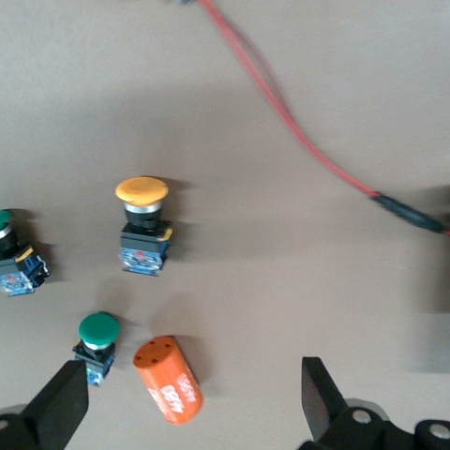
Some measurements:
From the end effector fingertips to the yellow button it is 15.1 cm.
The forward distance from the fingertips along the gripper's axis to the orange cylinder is 18.1 cm.
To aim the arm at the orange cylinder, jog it 4.0 cm left and 10.0 cm down.
